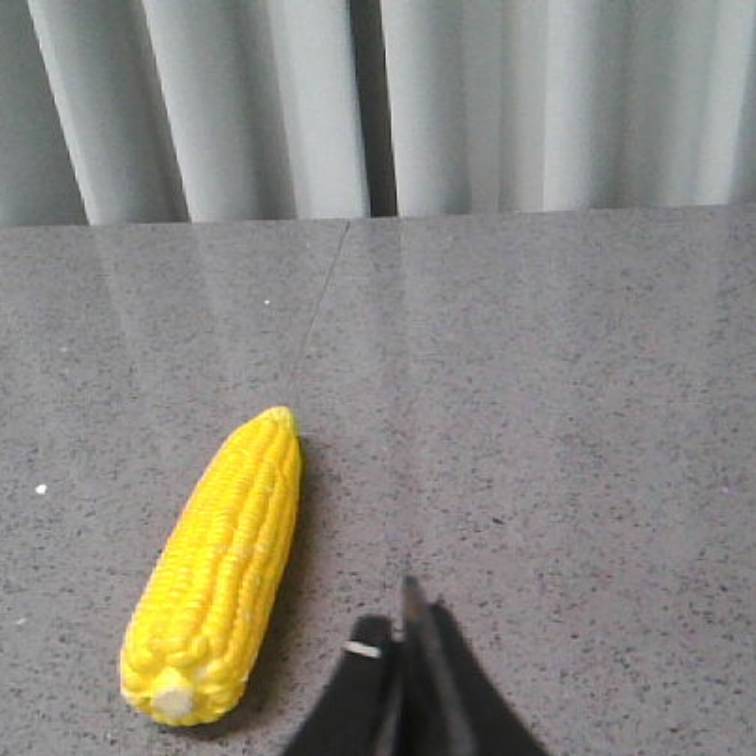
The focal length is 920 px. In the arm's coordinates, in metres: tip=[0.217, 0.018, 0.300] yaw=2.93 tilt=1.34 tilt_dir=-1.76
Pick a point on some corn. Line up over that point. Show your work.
Corn: pixel (220, 568)
Where the gripper would land: below the image
Error right in the image ≈ -0.084 m
Error up in the image ≈ 0.179 m
Image right, in the arm's axes = (cos(yaw), sin(yaw)) = (cos(2.93), sin(2.93)) = (-0.978, 0.210)
Image up, in the arm's axes = (-sin(yaw), cos(yaw)) = (-0.210, -0.978)
Move = error right × image right + error up × image up = -0.084 × (-0.978, 0.210) + 0.179 × (-0.210, -0.978) = (0.045, -0.193) m
Target = tip + move = (0.217, 0.018) + (0.045, -0.193) = (0.262, -0.175) m
Distance to move = √(0.045² + (-0.193)²) = 0.198 m
Lined up before moving (within 0.02 m)? 0.198 ≥ 0.02, so no
